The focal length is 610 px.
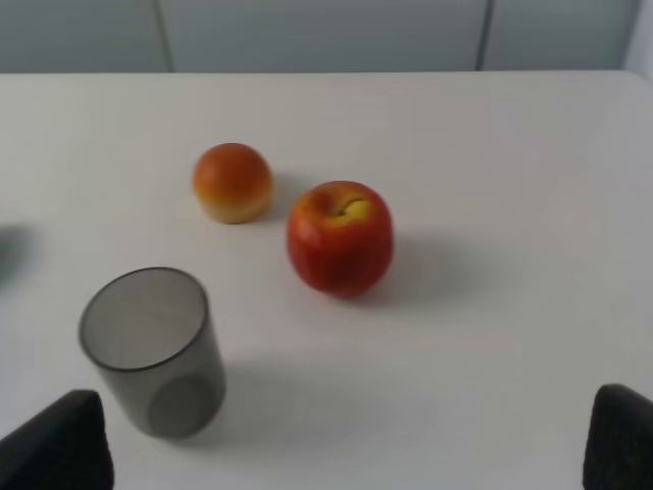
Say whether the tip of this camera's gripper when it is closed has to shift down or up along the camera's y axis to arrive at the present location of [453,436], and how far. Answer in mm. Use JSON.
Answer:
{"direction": "down", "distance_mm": 86}

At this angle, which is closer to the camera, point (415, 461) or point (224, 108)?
point (415, 461)

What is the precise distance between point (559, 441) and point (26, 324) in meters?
0.378

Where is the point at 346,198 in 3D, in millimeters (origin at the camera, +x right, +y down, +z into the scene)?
(16, -36, 436)

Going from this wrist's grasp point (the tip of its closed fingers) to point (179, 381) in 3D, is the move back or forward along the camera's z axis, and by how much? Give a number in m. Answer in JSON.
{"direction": "forward", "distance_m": 0.218}

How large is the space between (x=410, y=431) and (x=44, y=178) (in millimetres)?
399

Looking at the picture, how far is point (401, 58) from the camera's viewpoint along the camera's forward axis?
774mm

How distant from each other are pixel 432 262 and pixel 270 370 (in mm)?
153

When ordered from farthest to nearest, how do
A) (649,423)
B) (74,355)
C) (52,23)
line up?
(52,23) > (74,355) > (649,423)

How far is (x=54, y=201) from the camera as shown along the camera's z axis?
1.786ft

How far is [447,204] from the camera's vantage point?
1.723 ft

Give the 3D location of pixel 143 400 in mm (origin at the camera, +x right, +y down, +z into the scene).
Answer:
(-100, 84, 343)

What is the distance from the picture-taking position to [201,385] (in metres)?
0.358

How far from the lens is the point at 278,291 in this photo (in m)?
0.468

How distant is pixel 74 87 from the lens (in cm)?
66.4

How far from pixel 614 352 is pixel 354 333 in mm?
177

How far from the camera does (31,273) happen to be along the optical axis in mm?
490

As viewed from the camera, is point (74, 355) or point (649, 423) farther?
point (74, 355)

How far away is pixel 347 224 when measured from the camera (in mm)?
417

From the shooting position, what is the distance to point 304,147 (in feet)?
1.914

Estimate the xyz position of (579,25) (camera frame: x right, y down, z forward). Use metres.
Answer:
(0.297, -0.261, 0.725)

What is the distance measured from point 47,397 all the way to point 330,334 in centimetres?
19.5

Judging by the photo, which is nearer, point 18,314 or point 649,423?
point 649,423

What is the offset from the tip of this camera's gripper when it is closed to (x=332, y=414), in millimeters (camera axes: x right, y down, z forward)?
(0, 77, 279)

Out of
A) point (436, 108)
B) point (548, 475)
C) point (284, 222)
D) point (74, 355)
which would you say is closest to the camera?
point (548, 475)

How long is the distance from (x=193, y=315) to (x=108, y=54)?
0.562 m

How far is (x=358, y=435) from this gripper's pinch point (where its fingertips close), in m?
0.284
